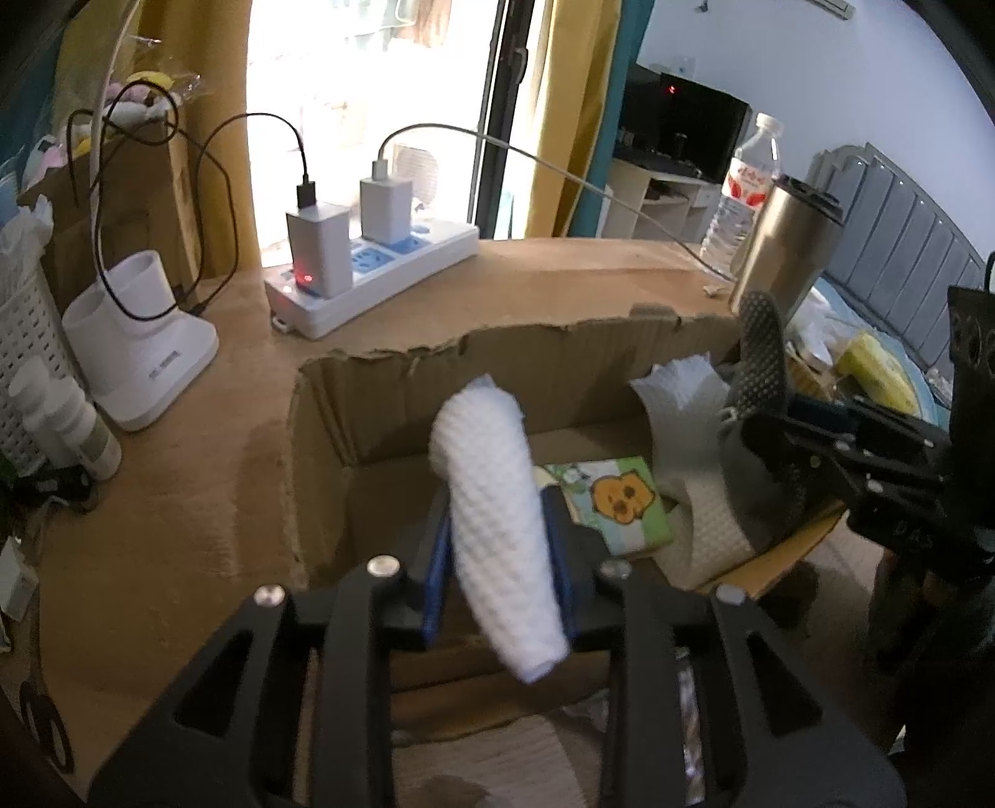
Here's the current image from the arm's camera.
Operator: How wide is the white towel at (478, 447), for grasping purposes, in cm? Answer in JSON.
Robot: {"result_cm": 2.4}
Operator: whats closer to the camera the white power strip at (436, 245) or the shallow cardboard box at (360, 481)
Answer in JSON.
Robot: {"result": "shallow cardboard box"}
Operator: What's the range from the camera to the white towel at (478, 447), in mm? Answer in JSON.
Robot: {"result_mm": 115}
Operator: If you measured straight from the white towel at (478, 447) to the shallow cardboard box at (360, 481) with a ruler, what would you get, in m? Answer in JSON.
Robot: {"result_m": 0.081}
